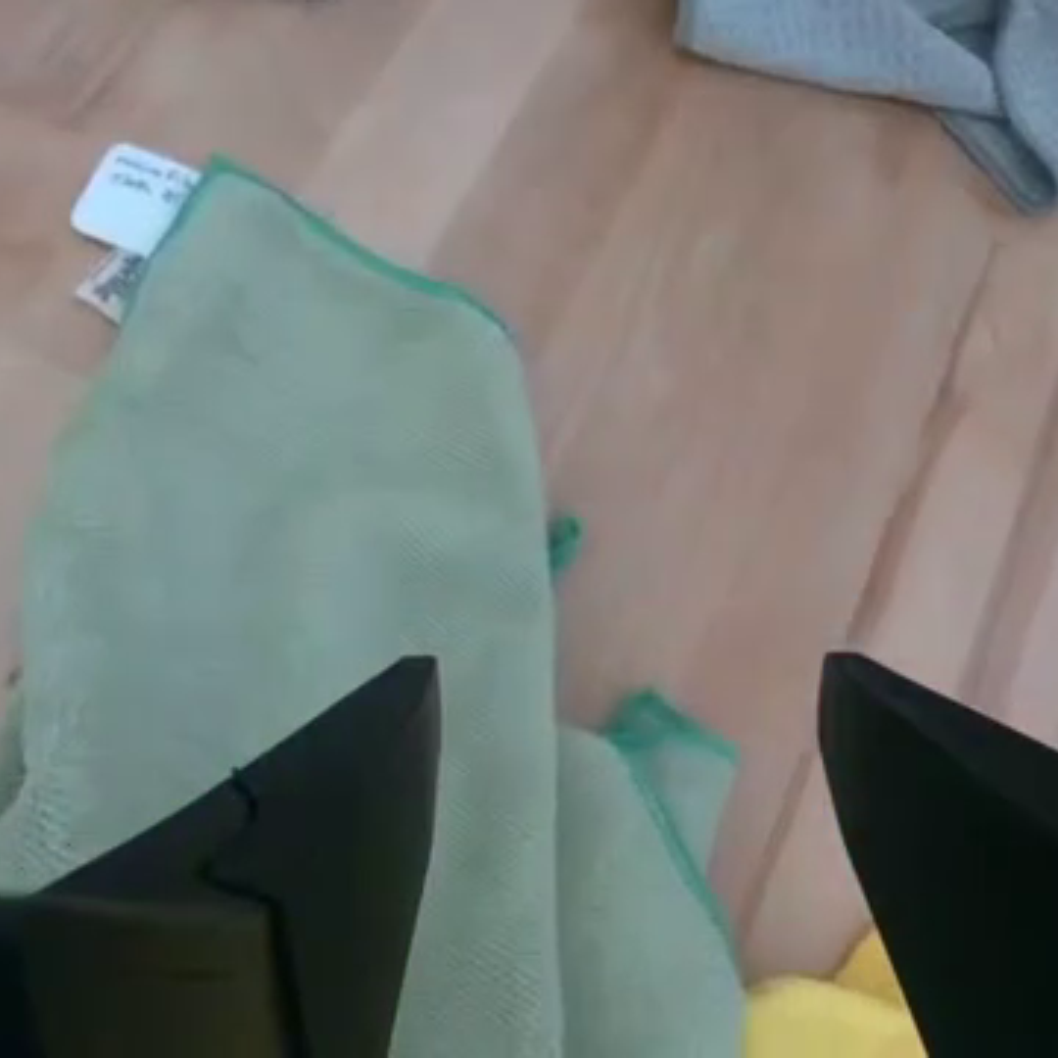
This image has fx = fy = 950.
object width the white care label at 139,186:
27 millimetres.
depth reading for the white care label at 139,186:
290 millimetres.
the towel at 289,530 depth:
258 millimetres.
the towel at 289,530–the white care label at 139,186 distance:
124 millimetres.
